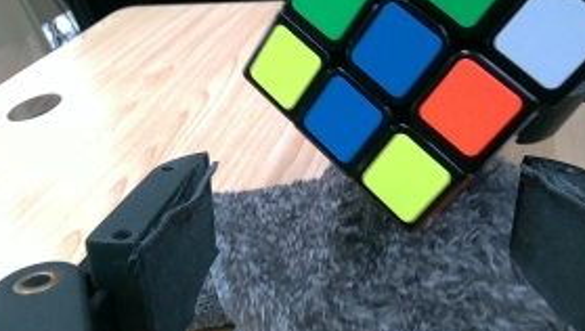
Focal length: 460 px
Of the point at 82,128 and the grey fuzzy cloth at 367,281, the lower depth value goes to the grey fuzzy cloth at 367,281.
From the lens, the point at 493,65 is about 0.08 m away.
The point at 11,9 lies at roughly 1.63 m from the camera.
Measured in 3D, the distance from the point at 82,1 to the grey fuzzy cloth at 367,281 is 1.47 m.
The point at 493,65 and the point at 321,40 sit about 0.04 m from each other.
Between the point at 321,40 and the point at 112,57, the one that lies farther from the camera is the point at 112,57.
